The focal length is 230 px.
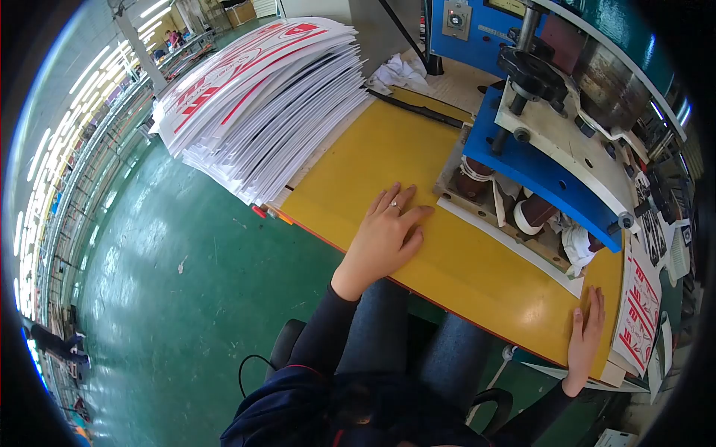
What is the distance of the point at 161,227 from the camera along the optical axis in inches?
54.28

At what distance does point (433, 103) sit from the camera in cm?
42.0

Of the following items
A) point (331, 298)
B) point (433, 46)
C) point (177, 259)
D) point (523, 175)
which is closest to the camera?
point (523, 175)

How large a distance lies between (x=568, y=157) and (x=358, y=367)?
52.3 centimetres

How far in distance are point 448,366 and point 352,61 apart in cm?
66.0

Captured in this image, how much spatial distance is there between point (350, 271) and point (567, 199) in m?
0.290

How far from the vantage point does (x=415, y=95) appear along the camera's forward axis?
44.2 cm

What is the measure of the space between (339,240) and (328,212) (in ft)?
0.163

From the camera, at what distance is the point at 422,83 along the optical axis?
1.526 feet

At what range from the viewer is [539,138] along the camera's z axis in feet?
0.482

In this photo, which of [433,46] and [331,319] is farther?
[433,46]

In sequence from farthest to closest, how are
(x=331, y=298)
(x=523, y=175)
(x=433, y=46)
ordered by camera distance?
1. (x=433, y=46)
2. (x=331, y=298)
3. (x=523, y=175)

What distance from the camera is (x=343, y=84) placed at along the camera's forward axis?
13.98 inches

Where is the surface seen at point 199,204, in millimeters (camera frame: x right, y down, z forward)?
(-1223, -194, 1408)

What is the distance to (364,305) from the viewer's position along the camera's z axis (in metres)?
0.510

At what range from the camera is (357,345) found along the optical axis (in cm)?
47.0

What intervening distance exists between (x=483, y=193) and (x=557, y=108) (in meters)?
0.165

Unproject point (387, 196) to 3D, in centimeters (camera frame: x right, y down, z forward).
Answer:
(3.9, -5.0, 33.7)

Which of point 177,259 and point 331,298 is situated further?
point 177,259

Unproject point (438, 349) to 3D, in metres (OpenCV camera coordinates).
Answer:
(0.179, 0.278, 0.459)

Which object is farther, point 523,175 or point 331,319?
point 331,319

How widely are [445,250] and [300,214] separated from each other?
0.232 metres

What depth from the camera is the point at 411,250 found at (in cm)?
30.1
